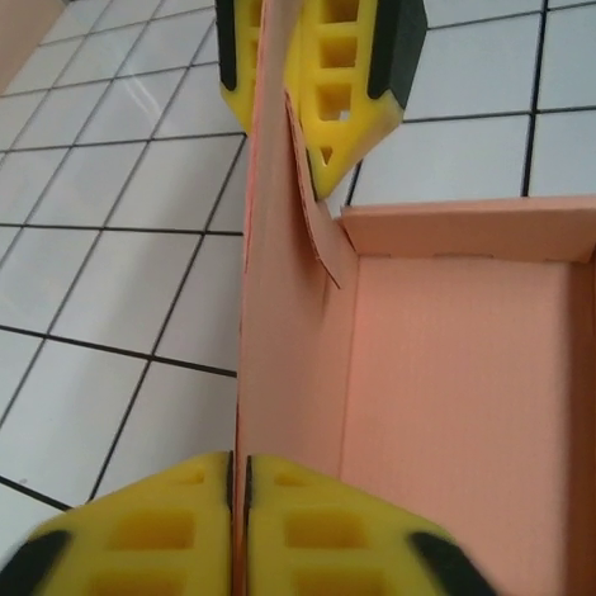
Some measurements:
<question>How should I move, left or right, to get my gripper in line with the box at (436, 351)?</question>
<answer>Right</answer>
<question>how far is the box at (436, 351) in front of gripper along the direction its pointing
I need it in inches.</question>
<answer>Around 4.7 inches</answer>
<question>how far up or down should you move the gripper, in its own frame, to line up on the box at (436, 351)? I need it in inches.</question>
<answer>Down by 1.9 inches</answer>
